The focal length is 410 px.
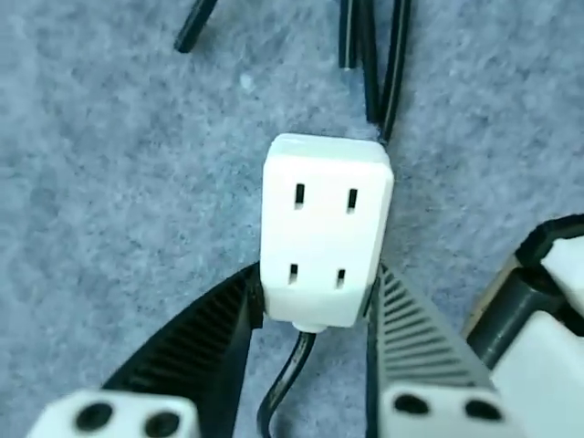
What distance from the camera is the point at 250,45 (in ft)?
0.320

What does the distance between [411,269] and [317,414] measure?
70 mm

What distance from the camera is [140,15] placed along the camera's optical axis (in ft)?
0.304

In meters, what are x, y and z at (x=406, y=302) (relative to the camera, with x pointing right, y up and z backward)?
(0.029, -0.021, -0.103)

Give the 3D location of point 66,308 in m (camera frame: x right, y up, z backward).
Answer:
(-0.069, -0.027, -0.126)

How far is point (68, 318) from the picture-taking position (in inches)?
5.01

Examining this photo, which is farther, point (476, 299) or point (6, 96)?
point (476, 299)

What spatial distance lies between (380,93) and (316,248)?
0.043 metres

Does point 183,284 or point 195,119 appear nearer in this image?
point 195,119

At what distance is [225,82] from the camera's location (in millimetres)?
101

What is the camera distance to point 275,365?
145 mm

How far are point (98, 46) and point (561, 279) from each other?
0.476 ft

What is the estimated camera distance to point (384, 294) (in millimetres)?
107

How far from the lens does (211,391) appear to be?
0.083 metres

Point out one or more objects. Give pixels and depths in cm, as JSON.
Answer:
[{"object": "white outlet socket", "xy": [328, 229], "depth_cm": 10.2}]

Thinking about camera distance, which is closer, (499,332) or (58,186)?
(58,186)

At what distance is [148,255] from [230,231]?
0.082ft

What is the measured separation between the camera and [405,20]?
0.310ft
